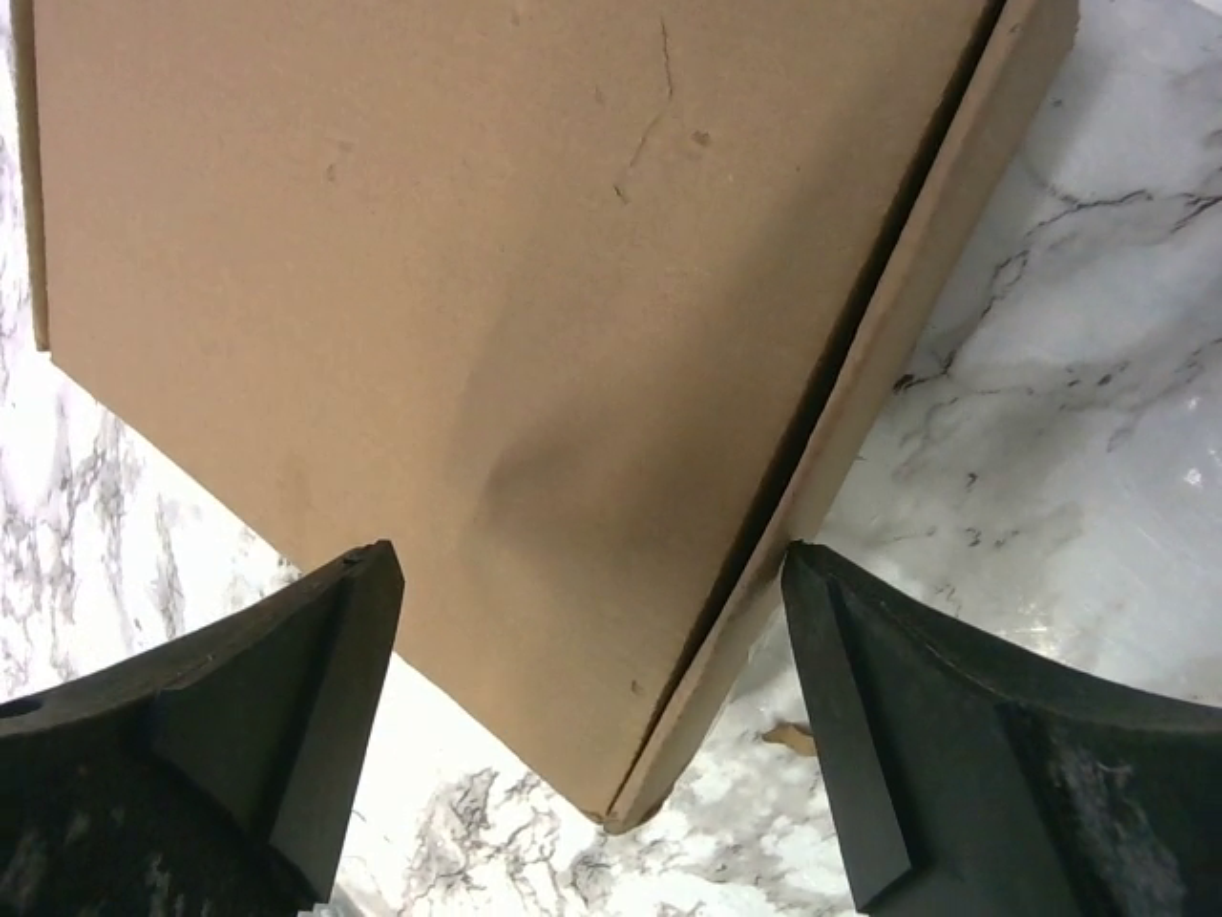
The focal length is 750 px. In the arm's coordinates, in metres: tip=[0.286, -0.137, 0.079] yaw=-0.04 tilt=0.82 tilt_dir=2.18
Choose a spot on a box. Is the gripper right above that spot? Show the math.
Box: pixel (524, 291)
Going straight down, the gripper lands at: (593, 558)
Error right in the image ≈ -0.013 m
Error up in the image ≈ 0.053 m
Image right, in the arm's axes = (cos(yaw), sin(yaw)) = (cos(-0.04), sin(-0.04)) = (0.999, -0.040)
Image up, in the arm's axes = (-sin(yaw), cos(yaw)) = (0.040, 0.999)
Move = error right × image right + error up × image up = -0.013 × (0.999, -0.040) + 0.053 × (0.040, 0.999) = (-0.011, 0.053) m
Target = tip + move = (0.286, -0.137) + (-0.011, 0.053) = (0.275, -0.084) m
Distance to move = √((-0.011)² + 0.053²) = 0.054 m
Lined up (within 0.02 m)? 0.054 ≥ 0.02, so no
